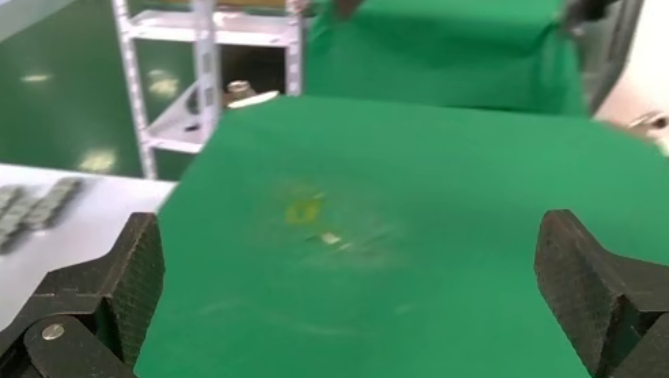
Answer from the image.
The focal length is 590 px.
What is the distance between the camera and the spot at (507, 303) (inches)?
22 inches
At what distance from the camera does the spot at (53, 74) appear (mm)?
3009 millimetres
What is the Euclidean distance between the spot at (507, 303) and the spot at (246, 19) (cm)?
126 centimetres
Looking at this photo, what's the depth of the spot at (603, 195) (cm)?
71 centimetres
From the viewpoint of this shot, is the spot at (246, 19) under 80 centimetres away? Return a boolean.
false
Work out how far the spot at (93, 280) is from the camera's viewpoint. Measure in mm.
121 millimetres
